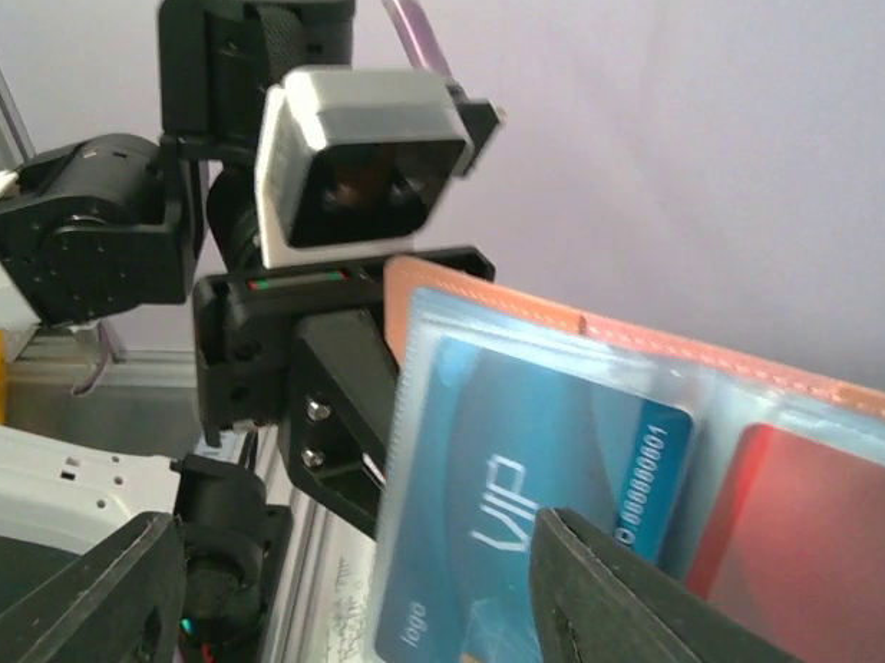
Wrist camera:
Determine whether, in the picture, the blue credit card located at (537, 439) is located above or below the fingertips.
above
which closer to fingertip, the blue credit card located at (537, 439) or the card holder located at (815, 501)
blue credit card
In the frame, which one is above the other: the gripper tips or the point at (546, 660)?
the gripper tips
